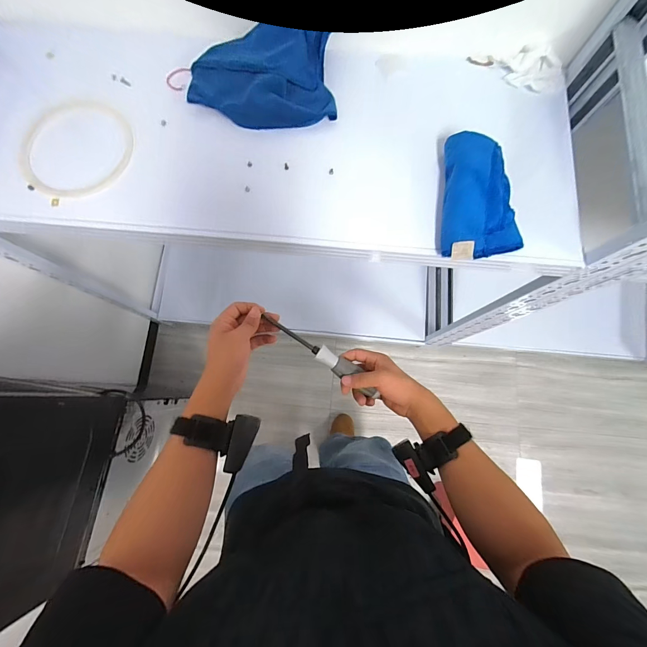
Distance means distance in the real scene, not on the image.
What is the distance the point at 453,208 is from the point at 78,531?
831 millimetres

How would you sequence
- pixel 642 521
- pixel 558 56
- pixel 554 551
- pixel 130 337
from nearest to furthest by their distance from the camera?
pixel 554 551 → pixel 558 56 → pixel 130 337 → pixel 642 521

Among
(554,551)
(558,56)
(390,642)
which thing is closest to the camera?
(390,642)

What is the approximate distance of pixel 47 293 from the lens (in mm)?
809

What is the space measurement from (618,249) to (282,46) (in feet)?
2.020

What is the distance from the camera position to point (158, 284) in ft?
4.275

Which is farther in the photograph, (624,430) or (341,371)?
(624,430)

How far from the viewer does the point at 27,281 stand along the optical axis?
76.4cm

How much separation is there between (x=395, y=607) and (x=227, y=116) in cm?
70.0

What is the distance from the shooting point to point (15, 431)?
16.99 inches

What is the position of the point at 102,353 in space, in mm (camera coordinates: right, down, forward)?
(-711, 98, 1021)

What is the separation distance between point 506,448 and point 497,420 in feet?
0.360

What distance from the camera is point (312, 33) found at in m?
0.522

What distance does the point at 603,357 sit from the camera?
129.8cm

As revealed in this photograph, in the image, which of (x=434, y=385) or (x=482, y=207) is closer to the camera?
(x=482, y=207)

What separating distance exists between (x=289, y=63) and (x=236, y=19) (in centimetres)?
33.2

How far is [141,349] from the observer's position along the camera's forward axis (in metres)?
1.252

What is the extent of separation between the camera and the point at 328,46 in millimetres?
602

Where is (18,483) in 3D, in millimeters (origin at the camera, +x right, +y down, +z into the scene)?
(-425, 223, 443)

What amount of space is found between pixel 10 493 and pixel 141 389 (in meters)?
0.894

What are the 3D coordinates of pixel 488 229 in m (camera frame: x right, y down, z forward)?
(0.244, -0.139, 0.470)

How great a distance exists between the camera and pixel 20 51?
61.9 centimetres

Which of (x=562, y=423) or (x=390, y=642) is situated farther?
(x=562, y=423)
